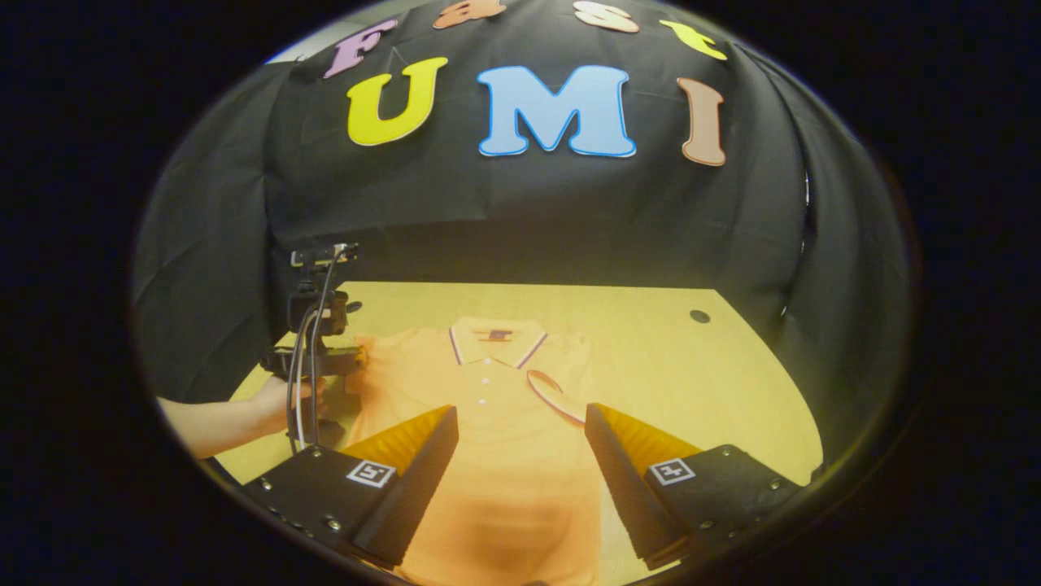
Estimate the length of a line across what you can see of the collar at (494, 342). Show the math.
True size ≈ 14.9 cm
Edge pixels: (451, 340), (539, 346)
Size in pixels = √((539 - 451)² + (346 - 340)²) = 88 px
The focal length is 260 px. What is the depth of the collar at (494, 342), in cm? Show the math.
Depth = focal length × true size / size in pixels = 260 × 14.9 / 88 = 44.0 cm
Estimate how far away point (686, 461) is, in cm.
6.4
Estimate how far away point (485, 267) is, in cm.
62.2
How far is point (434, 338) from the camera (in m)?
0.428
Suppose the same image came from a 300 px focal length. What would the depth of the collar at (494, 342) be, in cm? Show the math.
Depth = focal length × true size / size in pixels = 300 × 14.9 / 88 = 50.8 cm
